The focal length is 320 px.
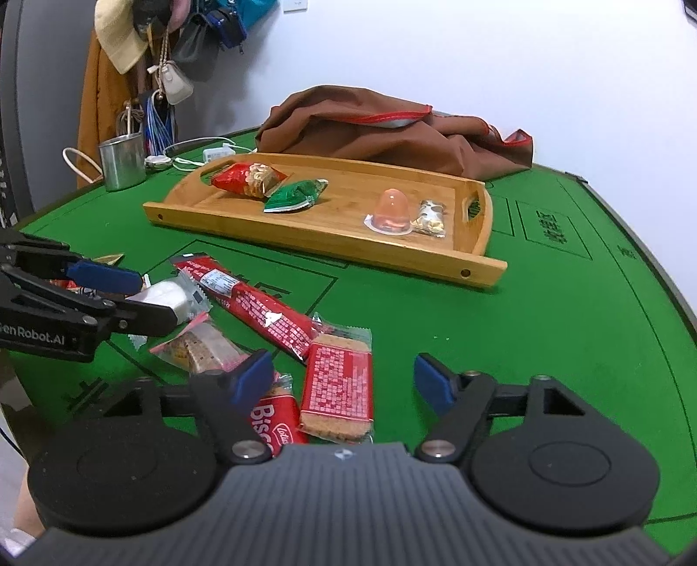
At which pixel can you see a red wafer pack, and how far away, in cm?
(337, 394), 13.2 cm

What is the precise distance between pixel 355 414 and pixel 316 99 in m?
0.526

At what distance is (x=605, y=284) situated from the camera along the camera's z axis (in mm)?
268

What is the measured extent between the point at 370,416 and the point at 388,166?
406 millimetres

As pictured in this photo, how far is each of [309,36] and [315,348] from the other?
103.4cm

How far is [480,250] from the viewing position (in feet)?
0.819

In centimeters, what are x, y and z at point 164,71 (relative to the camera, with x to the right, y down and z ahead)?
(-48.3, -55.4, 64.5)

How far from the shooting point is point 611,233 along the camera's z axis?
1.302 feet

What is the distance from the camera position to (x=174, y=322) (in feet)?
0.588

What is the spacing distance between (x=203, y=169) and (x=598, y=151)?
3.152ft

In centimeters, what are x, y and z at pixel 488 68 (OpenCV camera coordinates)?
(39.1, -56.5, 67.9)

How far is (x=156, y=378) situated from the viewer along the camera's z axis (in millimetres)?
163

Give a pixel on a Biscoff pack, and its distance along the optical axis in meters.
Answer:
(272, 420), 0.136 meters

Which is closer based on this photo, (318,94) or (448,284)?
(448,284)

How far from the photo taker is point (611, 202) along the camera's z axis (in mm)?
694

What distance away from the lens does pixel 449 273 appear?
0.249 meters

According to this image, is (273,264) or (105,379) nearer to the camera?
(105,379)

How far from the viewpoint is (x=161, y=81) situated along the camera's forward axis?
66.6cm

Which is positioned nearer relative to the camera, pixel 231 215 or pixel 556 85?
pixel 231 215
